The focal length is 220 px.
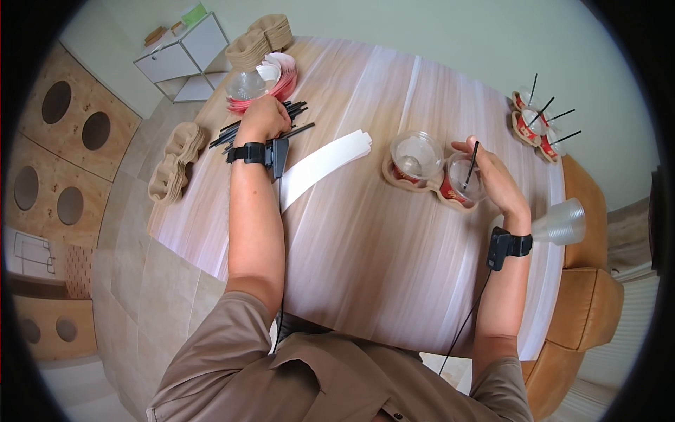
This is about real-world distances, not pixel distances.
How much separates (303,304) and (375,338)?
15.9cm

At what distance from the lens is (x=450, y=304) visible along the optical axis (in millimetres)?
375

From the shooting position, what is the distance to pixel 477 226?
1.329 feet

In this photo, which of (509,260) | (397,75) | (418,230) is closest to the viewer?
(509,260)

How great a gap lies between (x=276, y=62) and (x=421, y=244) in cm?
54.4

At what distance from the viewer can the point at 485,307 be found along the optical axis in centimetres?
30.0

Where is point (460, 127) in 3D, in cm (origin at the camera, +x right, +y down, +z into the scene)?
(32.7, -23.6, 45.4)

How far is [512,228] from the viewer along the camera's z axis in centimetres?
25.6

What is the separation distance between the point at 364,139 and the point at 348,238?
208mm

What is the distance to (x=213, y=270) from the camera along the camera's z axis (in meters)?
0.42

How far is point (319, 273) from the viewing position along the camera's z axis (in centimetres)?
40.8

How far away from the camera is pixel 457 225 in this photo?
40.7 cm

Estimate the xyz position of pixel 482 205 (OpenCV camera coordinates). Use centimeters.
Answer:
(33.5, -3.0, 40.6)

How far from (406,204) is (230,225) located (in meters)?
0.34

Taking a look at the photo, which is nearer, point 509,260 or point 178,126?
point 509,260

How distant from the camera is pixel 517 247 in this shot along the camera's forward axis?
0.26m

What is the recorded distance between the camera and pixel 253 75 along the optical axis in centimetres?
46.7

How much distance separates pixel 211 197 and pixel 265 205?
20.5 centimetres

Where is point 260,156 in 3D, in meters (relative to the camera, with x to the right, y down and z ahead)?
(-0.120, -0.102, 0.333)

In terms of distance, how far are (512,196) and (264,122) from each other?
0.43 m

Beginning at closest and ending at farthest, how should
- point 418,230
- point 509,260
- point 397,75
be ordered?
point 509,260 < point 418,230 < point 397,75

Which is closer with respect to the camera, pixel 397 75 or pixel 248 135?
pixel 248 135

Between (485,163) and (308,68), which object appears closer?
(485,163)
